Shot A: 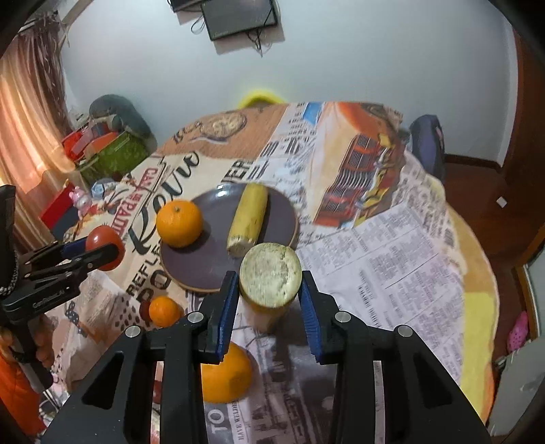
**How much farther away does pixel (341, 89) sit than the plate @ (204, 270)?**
75.5 cm

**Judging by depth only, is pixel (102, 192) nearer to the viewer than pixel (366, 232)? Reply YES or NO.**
NO

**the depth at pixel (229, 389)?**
13.0 cm

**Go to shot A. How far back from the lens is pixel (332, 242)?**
24.5 cm

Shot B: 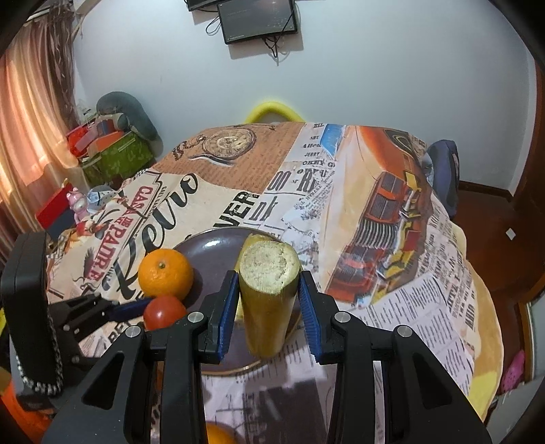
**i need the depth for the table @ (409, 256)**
22.0 cm

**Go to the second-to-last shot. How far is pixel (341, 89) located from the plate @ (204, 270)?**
126.7 cm

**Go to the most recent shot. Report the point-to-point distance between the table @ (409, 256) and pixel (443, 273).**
5.5 cm

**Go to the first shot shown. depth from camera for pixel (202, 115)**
125.9 cm

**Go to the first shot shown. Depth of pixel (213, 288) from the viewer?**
21.5 cm

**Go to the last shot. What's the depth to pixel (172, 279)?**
20.4 cm

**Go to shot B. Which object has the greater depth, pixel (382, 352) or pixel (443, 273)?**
pixel (443, 273)

